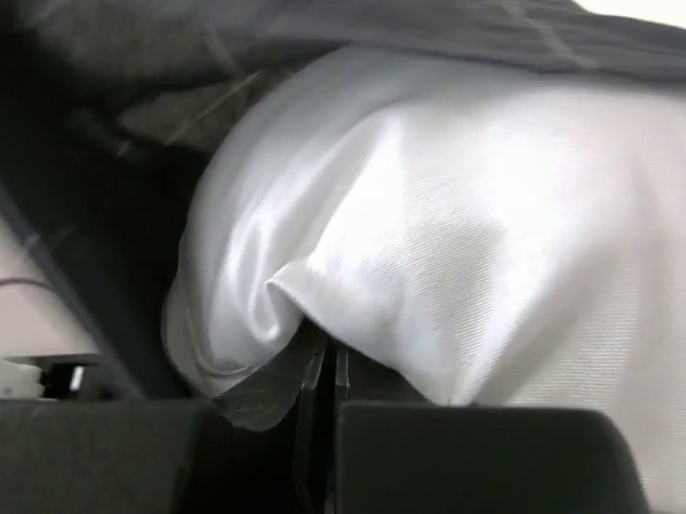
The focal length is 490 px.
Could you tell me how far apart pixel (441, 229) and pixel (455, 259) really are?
0.7 centimeters
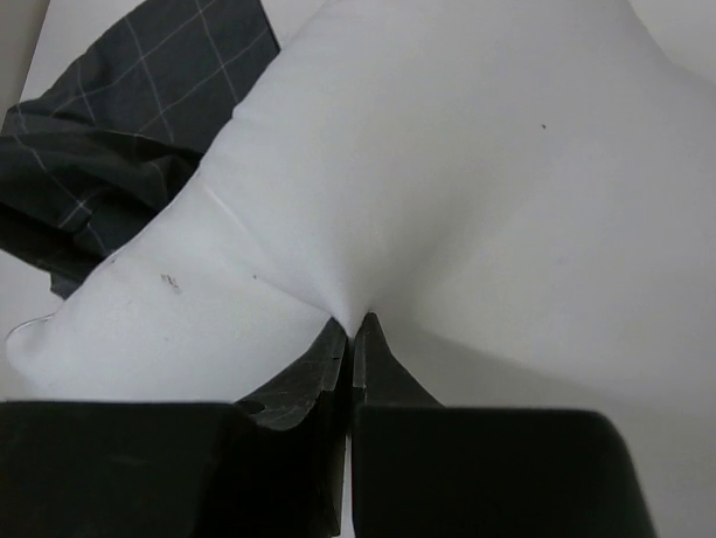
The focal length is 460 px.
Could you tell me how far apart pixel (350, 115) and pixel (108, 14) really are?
66.3 centimeters
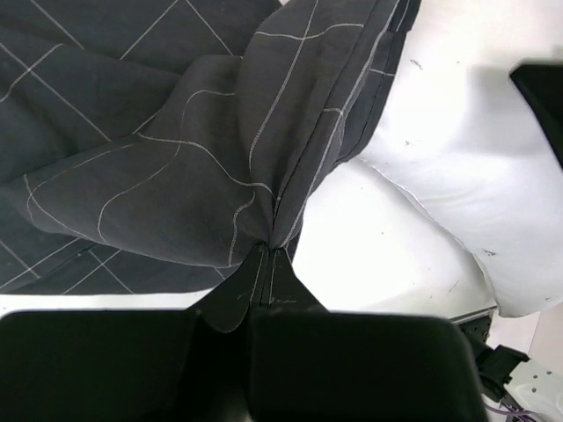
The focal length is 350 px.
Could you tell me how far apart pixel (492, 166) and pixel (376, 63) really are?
15.4 centimeters
